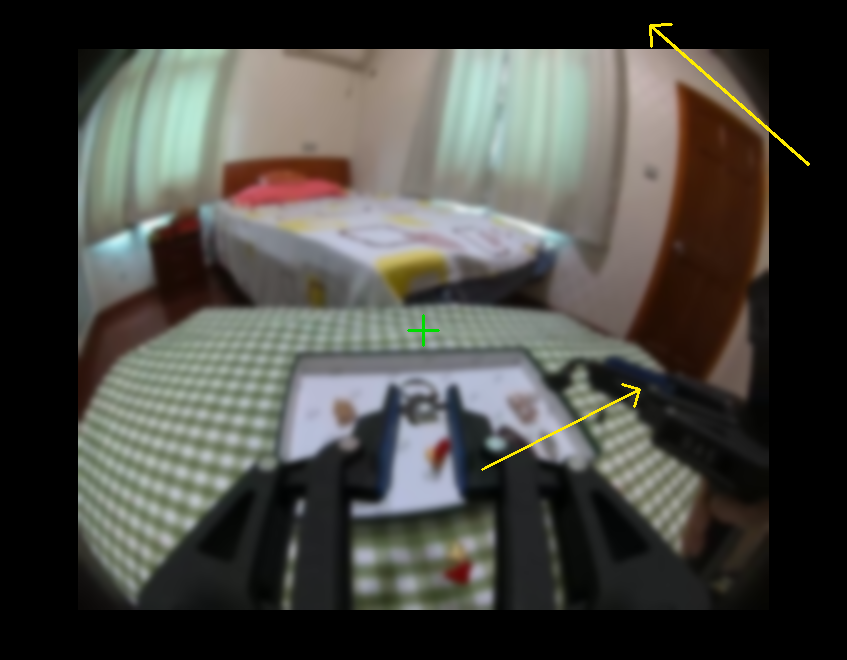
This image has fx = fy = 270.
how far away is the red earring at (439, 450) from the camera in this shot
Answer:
24.6 centimetres
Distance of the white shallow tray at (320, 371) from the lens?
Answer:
33.1 centimetres
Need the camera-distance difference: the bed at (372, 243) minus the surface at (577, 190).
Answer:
-62.2 centimetres
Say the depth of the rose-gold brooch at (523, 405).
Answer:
32.6 centimetres
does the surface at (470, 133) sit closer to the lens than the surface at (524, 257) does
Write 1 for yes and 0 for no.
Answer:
0
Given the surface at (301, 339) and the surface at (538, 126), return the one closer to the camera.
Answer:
the surface at (301, 339)
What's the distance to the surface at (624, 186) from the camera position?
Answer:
110.5 centimetres
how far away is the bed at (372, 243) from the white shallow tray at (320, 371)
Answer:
42.6 centimetres
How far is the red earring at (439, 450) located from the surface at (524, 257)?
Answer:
116.6 centimetres
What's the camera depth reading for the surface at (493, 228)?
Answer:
129.8 centimetres
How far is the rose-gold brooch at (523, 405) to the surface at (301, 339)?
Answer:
34.3 centimetres
